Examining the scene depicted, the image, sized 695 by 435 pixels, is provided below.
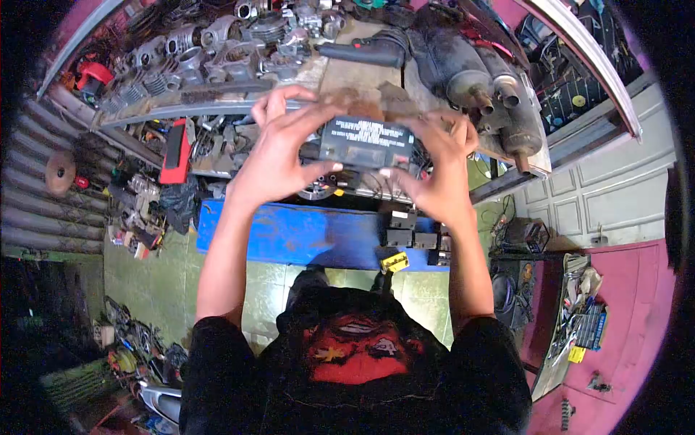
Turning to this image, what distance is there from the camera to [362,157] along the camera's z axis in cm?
27.2

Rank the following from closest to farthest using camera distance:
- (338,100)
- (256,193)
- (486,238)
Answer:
(256,193)
(338,100)
(486,238)

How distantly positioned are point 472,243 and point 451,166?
0.12 meters

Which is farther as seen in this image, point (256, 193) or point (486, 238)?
point (486, 238)

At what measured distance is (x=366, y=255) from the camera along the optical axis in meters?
0.96

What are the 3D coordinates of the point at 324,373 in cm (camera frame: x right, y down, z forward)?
(-2.4, 21.4, 25.6)

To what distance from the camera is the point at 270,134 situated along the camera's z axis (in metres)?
0.23

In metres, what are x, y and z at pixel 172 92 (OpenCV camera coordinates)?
(-0.425, -0.317, 0.372)

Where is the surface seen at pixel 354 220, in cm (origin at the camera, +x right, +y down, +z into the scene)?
(5.8, 0.8, 99.3)

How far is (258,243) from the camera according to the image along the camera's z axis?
93.6cm

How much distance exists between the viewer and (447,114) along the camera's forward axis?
0.24 metres

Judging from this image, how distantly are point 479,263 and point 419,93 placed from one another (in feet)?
1.26

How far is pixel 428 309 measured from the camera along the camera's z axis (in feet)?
4.63

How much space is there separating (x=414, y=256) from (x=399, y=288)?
0.63 meters

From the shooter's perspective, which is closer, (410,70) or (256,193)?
(256,193)

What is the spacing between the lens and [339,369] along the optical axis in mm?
260

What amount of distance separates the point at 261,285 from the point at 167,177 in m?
0.90

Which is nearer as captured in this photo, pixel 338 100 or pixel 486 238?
pixel 338 100

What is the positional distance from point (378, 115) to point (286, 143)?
0.27 metres

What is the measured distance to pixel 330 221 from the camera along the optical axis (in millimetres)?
995

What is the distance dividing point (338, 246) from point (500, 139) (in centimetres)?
74.6

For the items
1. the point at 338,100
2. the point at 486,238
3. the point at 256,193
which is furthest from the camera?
the point at 486,238

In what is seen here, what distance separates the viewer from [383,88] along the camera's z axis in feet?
1.40
